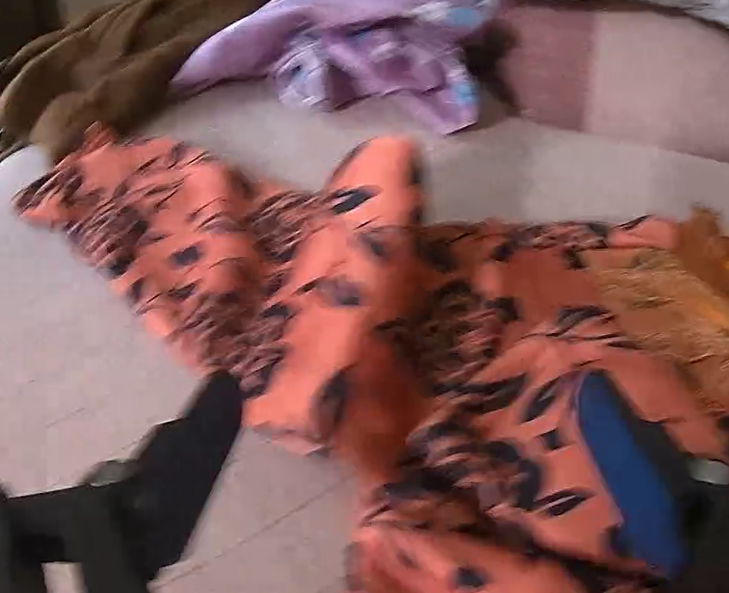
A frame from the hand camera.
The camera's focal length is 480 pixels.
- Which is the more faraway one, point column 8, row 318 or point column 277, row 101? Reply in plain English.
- Depth comparison of point column 8, row 318 and point column 277, row 101: the farther is point column 277, row 101.
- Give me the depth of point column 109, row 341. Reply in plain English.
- Point column 109, row 341 is at a depth of 240 mm.
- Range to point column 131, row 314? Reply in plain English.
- Looking through the camera, point column 131, row 314 is about 254 mm away.
